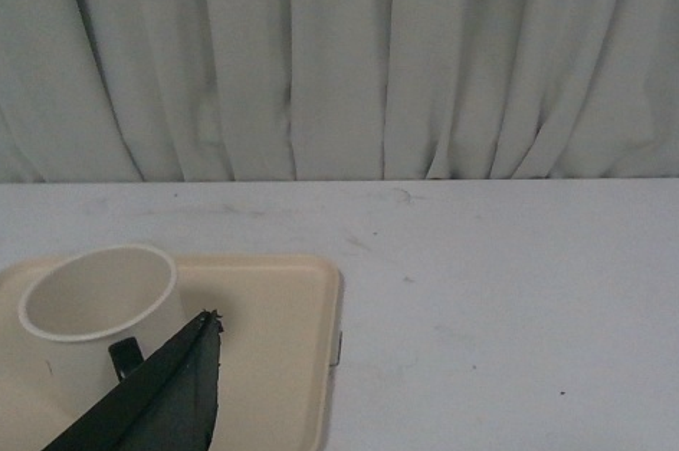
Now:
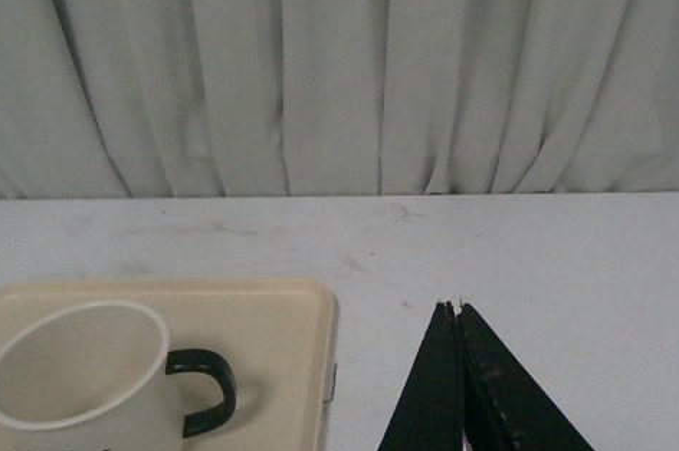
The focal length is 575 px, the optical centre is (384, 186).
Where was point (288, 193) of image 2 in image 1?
[294, 177]
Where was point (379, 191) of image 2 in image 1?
[382, 176]
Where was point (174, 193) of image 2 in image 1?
[186, 177]
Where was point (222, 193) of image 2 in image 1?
[231, 177]
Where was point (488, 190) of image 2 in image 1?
[487, 175]
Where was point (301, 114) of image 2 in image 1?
[308, 100]
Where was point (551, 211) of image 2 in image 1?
[547, 196]
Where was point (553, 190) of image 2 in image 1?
[549, 175]
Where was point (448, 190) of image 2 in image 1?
[448, 175]
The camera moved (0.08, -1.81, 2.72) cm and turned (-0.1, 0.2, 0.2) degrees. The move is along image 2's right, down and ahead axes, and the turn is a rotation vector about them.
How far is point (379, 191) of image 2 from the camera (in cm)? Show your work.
Match in image 1: (382, 176)
Lens distortion: small
Without the rotation = (382, 176) rotated by (0.1, -0.2, -0.2) degrees = (380, 175)
Parallax in y = 175 - 191 = -16 px
Pixels from centre = 175 - 186 = -11 px
Depth = (focal length × move down - pixels from centre × move ahead) / parallax = (575 × (-1.81) - (-11) × 2.72) / (-16) = (-1040.75 - (-29.92)) / (-16) = -1010.83 / (-16) = 63.2 cm
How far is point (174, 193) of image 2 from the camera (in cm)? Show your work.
Match in image 1: (186, 177)
Lens distortion: small
Without the rotation = (186, 177) rotated by (0.1, -0.2, -0.2) degrees = (184, 177)
Parallax in y = 177 - 193 = -16 px
Pixels from centre = 177 - 186 = -9 px
Depth = (focal length × move down - pixels from centre × move ahead) / parallax = (575 × (-1.81) - (-9) × 2.72) / (-16) = (-1040.75 - (-24.48)) / (-16) = -1016.27 / (-16) = 63.5 cm
